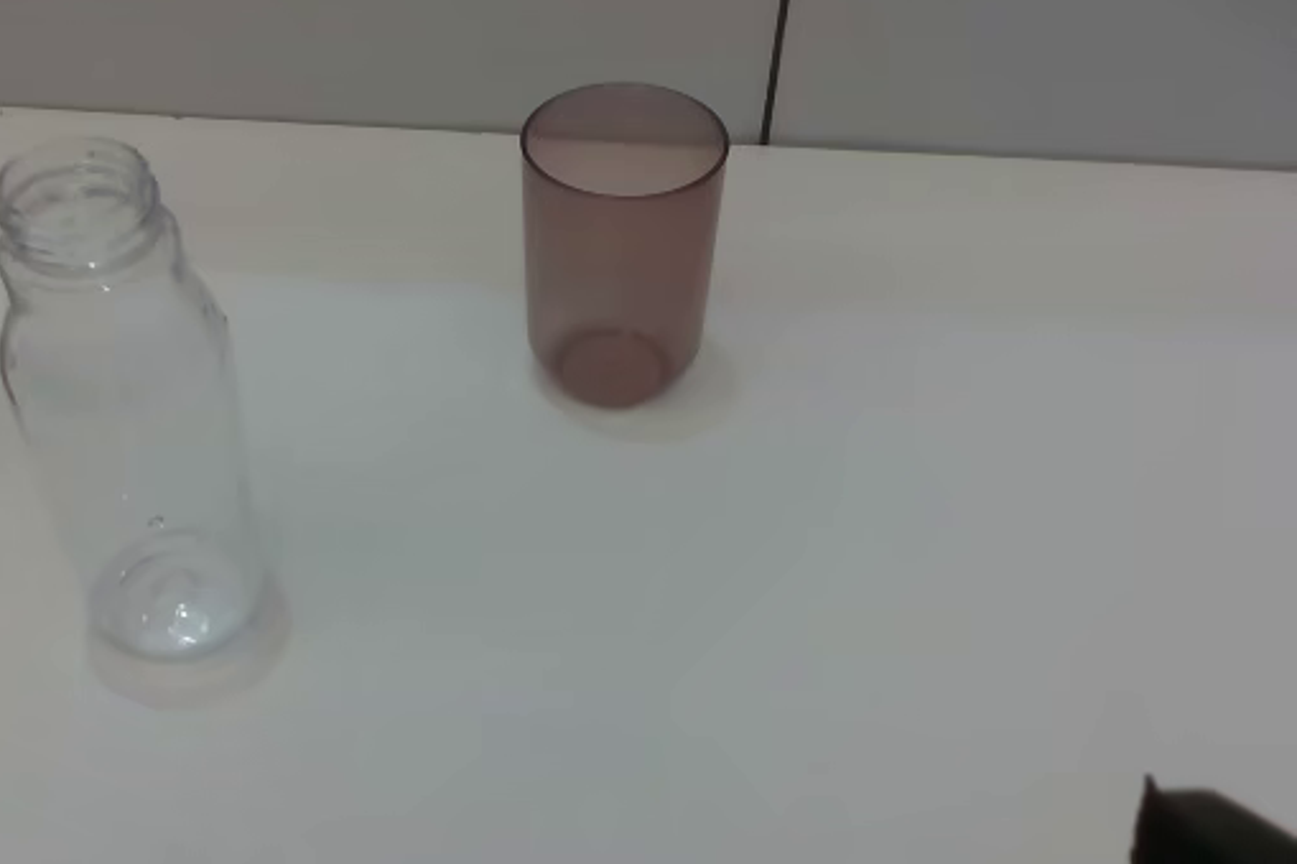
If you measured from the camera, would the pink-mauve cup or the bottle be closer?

The bottle.

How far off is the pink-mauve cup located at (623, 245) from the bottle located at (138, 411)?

Approx. 0.174 m.

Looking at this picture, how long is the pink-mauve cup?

Approx. 0.111 m.

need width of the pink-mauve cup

Approx. 0.063 m.

